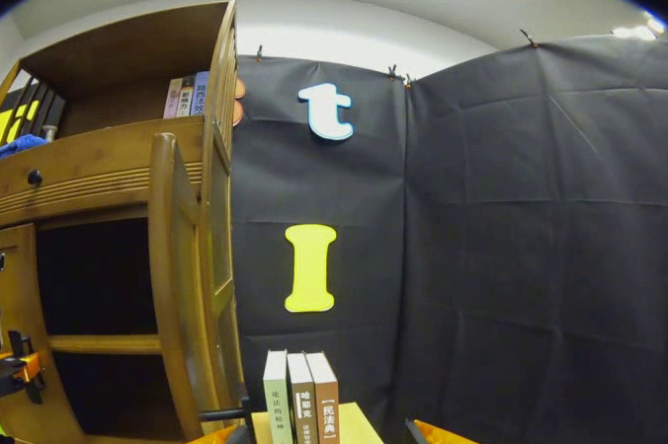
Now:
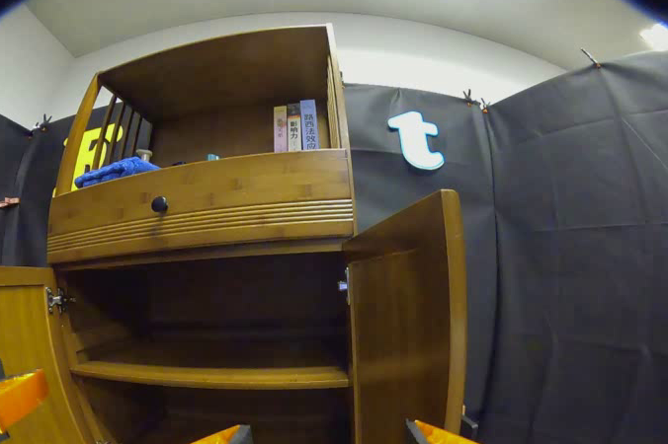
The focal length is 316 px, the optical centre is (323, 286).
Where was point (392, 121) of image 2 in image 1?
[303, 93]
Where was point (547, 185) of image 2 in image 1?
[460, 158]
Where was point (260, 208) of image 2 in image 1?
[117, 175]
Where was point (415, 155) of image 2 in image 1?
[322, 125]
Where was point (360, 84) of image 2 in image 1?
[278, 57]
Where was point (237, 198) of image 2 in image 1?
[99, 167]
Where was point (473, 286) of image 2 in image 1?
[376, 259]
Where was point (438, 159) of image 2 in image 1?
[346, 130]
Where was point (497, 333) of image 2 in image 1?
[402, 308]
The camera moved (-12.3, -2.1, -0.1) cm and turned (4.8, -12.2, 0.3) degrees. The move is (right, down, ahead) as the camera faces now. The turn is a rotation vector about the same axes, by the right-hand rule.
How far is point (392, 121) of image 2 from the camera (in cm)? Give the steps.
In image 1: (303, 93)
Lens distortion: too large to triangulate
Depth ≈ 99.4 cm
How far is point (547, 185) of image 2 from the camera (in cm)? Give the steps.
In image 1: (460, 158)
Lens distortion: too large to triangulate
Depth ≈ 82.4 cm
